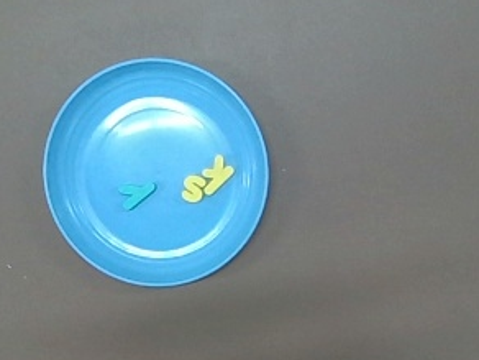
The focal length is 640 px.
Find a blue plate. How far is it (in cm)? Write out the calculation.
Pixel: (156, 158)
Edges: (43, 172), (268, 172)
Apparent span = 268 − 43 = 225 px
Actual span ≈ 19.7 cm
Distance = focal length × actual span / apparent span = 640 × 19.7 / 225 = 56.0 cm
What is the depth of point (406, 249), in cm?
58.8
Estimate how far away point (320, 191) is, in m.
0.579
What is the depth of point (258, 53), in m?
0.556
